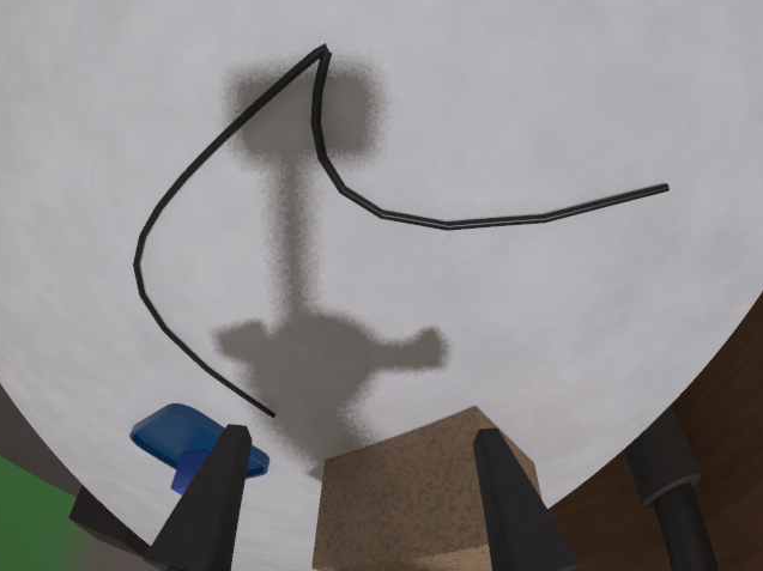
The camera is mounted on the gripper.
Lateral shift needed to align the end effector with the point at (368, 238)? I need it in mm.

2 mm right

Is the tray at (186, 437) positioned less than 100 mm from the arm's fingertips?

No

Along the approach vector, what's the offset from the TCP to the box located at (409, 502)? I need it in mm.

22 mm

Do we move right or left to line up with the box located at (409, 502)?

Right

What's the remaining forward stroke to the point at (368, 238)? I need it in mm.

74 mm

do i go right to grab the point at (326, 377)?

No

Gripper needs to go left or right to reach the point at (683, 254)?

Right

